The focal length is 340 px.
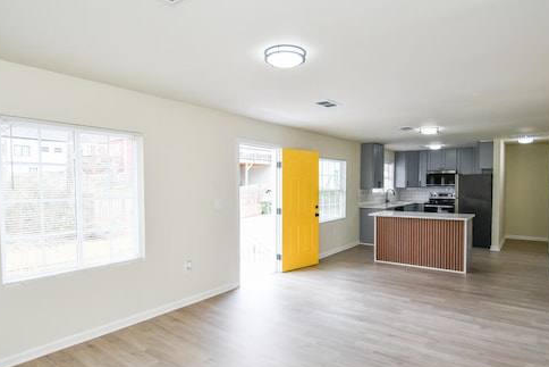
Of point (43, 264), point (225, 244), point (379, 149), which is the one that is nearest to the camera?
point (43, 264)

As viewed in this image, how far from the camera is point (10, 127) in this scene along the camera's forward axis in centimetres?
292

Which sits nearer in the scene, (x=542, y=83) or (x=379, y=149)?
(x=542, y=83)

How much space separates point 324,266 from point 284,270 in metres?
0.84

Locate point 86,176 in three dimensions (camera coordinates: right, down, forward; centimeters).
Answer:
(-182, -6, 337)

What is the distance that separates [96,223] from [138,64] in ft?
5.40

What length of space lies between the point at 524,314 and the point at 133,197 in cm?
456

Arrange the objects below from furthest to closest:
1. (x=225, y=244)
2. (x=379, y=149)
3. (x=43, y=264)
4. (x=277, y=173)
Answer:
(x=379, y=149), (x=277, y=173), (x=225, y=244), (x=43, y=264)

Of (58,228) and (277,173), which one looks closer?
(58,228)

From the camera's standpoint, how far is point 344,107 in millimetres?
4238

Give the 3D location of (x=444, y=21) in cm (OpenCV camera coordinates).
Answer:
(102, -98, 198)

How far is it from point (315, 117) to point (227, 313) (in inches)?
114

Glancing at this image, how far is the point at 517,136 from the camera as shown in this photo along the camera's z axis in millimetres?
6728

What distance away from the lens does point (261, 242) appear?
7.50m

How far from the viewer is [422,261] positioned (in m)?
5.80

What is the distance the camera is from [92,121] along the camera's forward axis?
3.34m

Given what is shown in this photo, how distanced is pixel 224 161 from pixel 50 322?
8.33 feet

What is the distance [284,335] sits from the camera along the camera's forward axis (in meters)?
3.26

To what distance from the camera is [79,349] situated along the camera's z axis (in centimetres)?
310

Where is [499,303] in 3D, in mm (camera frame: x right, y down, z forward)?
(2769, 1476, 3969)

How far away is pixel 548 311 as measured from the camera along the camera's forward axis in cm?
370

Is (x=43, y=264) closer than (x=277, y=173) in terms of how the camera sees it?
Yes

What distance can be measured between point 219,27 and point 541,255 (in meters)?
7.68
